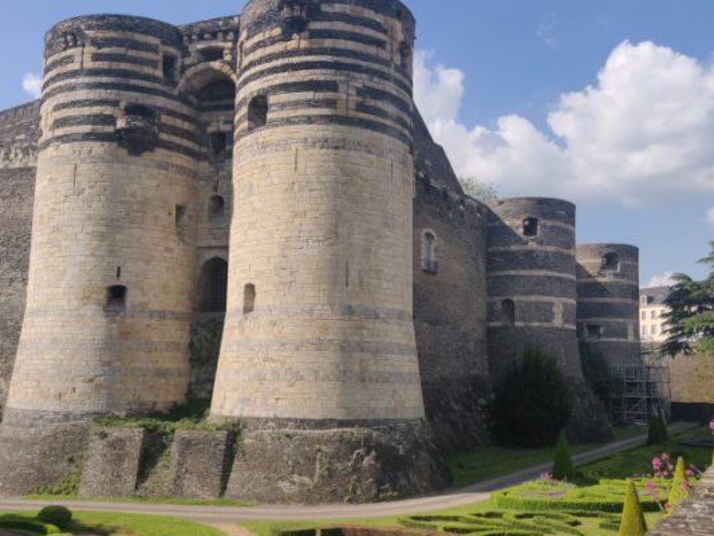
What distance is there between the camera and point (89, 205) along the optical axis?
23.5m

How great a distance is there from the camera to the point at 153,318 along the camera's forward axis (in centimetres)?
2370

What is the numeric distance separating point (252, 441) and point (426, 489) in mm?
5073

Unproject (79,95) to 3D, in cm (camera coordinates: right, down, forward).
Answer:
(-906, -563, 2426)

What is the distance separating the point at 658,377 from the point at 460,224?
1930cm

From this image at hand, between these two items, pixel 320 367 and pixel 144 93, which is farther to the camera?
pixel 144 93

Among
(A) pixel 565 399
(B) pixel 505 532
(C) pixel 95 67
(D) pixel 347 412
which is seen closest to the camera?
(B) pixel 505 532

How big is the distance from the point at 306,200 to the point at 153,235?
5930 mm

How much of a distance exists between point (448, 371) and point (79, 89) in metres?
18.1

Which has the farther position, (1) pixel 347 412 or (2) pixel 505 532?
(1) pixel 347 412

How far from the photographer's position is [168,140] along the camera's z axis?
981 inches

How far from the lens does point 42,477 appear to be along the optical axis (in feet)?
70.4

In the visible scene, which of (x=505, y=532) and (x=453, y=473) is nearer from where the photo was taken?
(x=505, y=532)

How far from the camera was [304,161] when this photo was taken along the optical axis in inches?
844

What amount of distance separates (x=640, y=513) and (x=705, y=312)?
31507 millimetres

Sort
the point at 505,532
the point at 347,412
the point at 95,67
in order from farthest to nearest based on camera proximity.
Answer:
1. the point at 95,67
2. the point at 347,412
3. the point at 505,532

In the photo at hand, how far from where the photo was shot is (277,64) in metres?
22.3

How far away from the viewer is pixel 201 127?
26233 millimetres

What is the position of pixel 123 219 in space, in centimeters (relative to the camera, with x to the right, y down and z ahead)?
(-739, -155, 2360)

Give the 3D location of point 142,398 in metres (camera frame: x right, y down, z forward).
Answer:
(-6.65, 4.05, 23.12)

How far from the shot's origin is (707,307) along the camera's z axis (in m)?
43.1

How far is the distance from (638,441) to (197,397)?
21.4 meters

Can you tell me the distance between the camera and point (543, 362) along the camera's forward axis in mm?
33153
